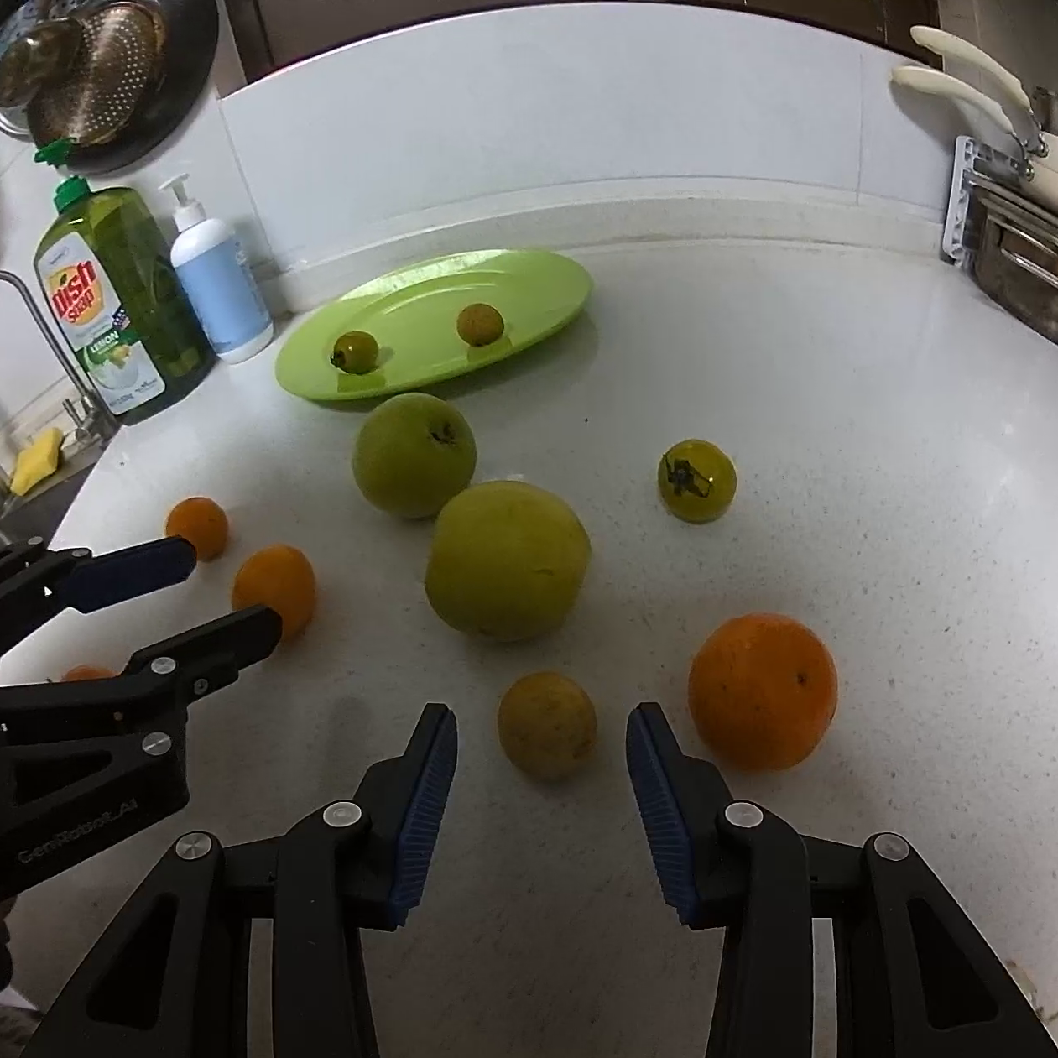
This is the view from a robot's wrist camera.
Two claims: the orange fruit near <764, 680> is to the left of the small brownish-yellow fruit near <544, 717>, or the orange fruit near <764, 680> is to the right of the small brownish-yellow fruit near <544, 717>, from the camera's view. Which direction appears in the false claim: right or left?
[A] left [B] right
A

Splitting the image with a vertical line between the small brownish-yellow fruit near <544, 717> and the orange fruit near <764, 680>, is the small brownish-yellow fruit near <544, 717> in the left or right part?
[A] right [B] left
B

